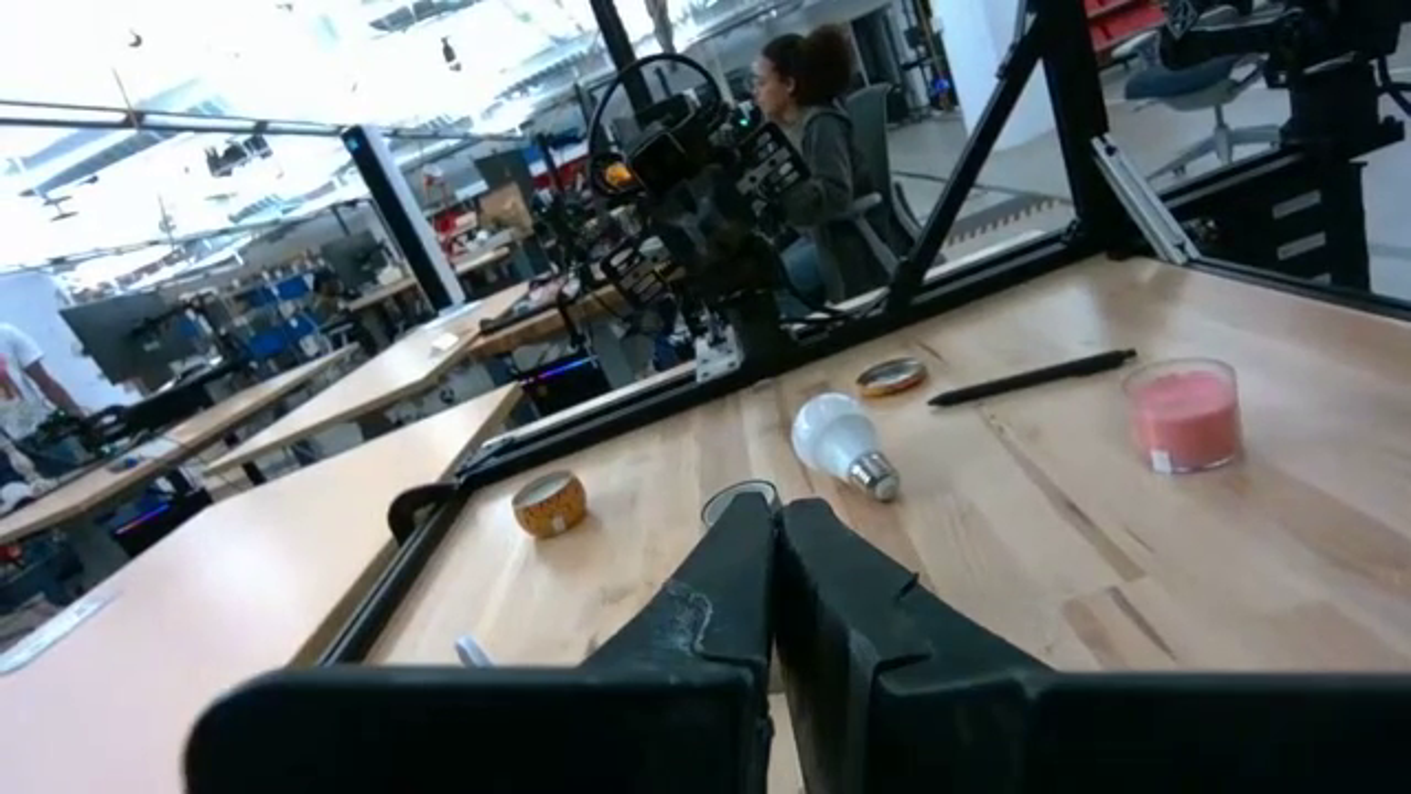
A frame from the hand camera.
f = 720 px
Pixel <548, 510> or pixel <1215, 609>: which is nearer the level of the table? pixel <1215, 609>
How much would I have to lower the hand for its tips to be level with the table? around 191mm
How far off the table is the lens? around 246mm
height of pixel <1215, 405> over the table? around 33mm
